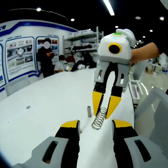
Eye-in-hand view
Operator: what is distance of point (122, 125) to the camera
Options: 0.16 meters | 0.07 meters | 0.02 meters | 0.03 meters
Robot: 0.07 meters
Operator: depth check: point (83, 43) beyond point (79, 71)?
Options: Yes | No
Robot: Yes
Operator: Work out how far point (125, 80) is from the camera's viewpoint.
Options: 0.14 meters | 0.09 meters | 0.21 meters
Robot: 0.14 meters
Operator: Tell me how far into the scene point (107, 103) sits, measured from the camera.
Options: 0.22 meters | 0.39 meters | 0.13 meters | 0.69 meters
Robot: 0.39 meters
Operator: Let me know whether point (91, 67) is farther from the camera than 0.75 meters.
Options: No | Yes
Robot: Yes
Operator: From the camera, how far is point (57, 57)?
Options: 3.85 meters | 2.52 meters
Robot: 2.52 meters
